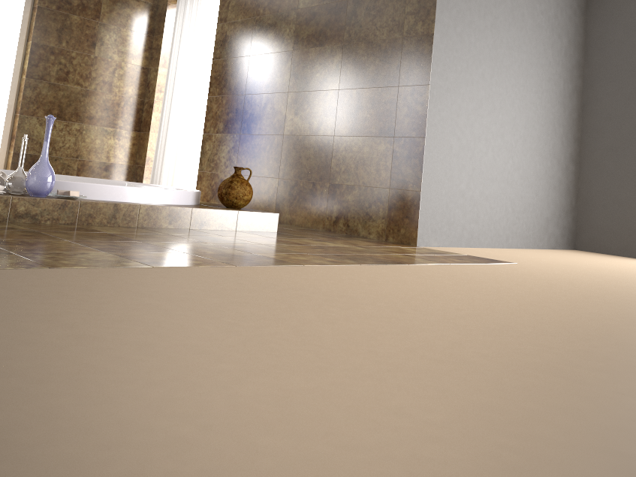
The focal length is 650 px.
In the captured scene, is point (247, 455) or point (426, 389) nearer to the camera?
point (247, 455)

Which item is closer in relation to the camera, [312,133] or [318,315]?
[318,315]

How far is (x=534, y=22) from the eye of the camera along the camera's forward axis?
5.11 meters

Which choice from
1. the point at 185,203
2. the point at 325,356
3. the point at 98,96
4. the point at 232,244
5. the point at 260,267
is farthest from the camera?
the point at 98,96

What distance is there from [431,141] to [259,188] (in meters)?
1.74

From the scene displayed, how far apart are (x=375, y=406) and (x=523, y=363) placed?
1.61 ft

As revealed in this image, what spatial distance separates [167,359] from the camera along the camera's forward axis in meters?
1.14

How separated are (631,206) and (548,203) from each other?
28.9 inches

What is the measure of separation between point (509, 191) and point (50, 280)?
3.99m

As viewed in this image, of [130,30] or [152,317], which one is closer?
[152,317]

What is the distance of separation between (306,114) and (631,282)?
269cm

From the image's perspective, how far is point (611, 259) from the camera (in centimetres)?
510

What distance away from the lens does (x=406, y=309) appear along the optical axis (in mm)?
1878

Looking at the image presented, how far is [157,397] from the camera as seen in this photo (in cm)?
95

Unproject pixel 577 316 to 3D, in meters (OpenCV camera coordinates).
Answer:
(0.79, 0.23, 2.06)

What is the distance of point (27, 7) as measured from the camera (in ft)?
19.8

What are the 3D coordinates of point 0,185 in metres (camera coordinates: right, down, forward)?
(-1.52, -0.26, 3.15)

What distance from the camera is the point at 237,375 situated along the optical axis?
1092 mm

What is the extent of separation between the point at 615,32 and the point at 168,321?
5526 mm

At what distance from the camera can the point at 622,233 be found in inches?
222

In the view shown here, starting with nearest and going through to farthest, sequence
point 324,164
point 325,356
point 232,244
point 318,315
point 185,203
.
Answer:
point 325,356 < point 318,315 < point 232,244 < point 185,203 < point 324,164

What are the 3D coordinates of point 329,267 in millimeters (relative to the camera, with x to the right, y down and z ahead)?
(45, 109, 2659)

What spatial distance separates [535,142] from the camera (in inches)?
208
